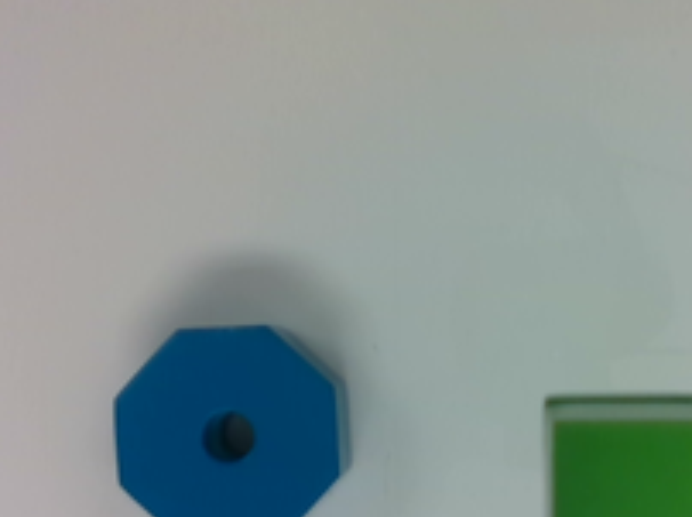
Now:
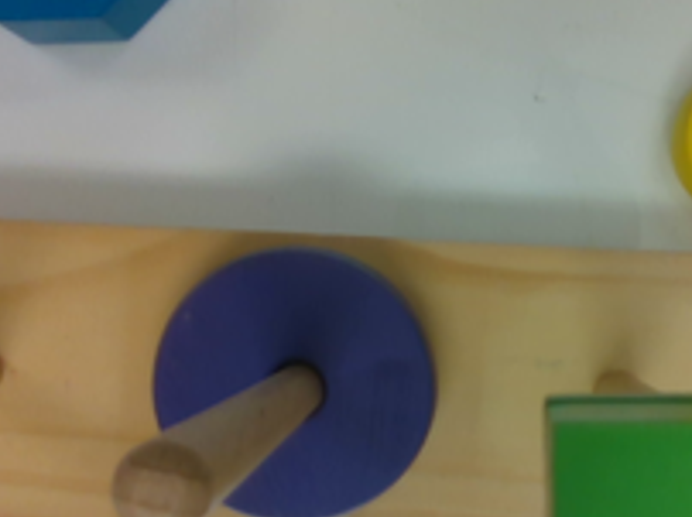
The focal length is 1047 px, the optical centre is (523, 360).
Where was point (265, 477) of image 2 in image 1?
out of view
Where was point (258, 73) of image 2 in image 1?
out of view
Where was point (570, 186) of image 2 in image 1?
out of view
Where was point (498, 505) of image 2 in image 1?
out of view
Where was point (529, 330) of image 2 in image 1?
out of view
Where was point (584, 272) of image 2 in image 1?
out of view
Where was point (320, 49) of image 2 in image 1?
out of view
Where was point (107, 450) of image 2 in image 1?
out of view
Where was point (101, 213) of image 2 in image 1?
out of view
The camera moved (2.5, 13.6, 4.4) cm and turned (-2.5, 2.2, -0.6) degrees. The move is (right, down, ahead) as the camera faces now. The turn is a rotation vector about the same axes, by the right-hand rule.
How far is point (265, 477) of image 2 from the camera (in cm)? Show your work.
Same point in image 1: out of view, so can't triangulate
Depth by eye ≈ 29.1 cm
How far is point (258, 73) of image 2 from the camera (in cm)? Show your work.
Same point in image 1: out of view, so can't triangulate
Depth by eye ≈ 32.1 cm
